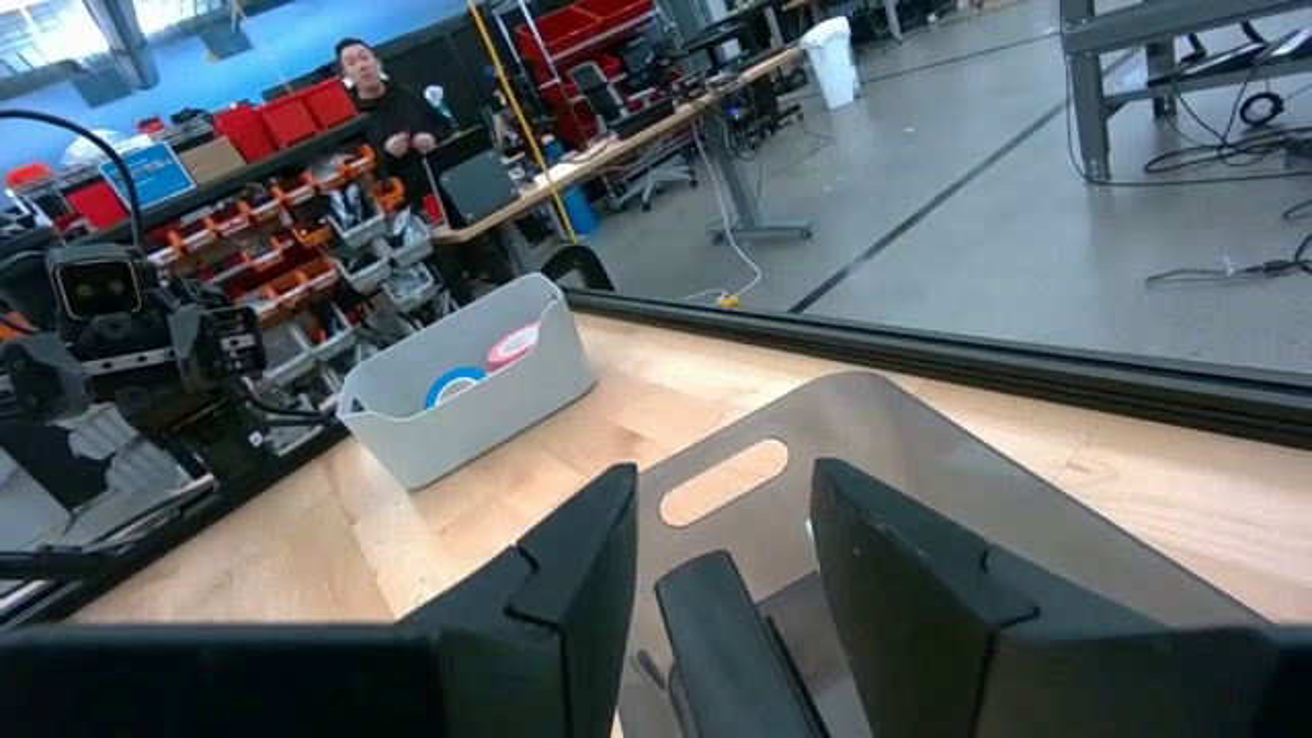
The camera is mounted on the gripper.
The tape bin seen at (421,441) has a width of 0.6 ft.
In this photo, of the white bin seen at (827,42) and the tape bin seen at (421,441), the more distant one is the white bin.
